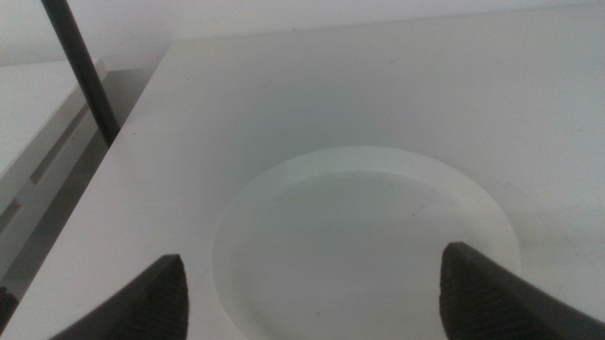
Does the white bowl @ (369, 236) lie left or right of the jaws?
The white bowl @ (369, 236)? right.
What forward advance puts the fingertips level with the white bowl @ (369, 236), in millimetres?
About 150 millimetres along the axis.
